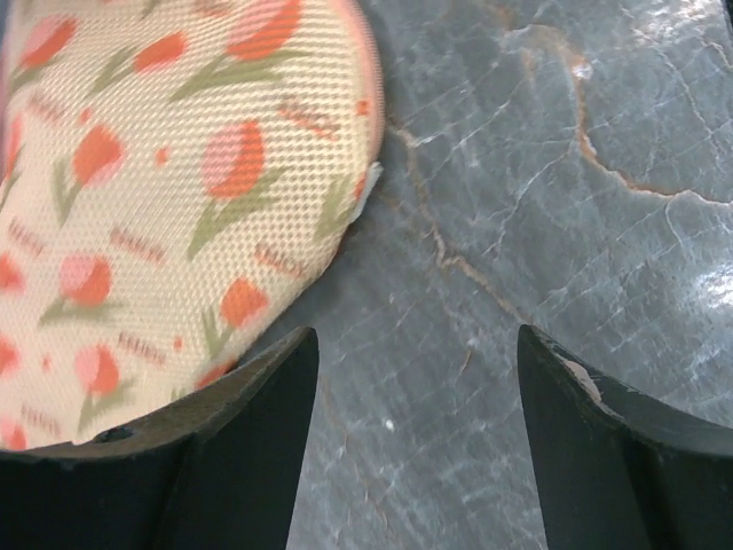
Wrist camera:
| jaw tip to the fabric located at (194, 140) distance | 0.11 metres |
